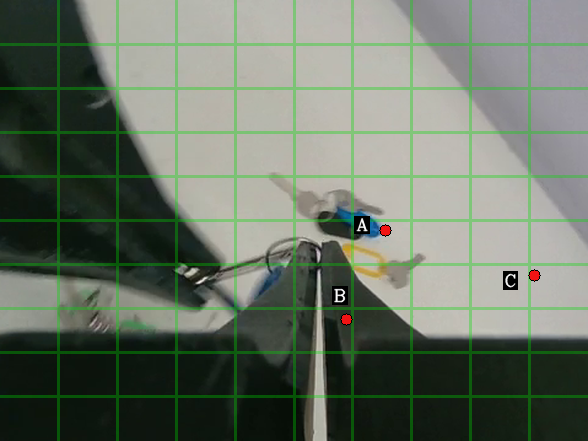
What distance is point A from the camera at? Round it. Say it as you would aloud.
Forty-five centimetres
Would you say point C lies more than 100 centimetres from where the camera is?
Nope
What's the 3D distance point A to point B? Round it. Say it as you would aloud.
Thirty-seven centimetres
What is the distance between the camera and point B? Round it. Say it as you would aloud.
Nine centimetres
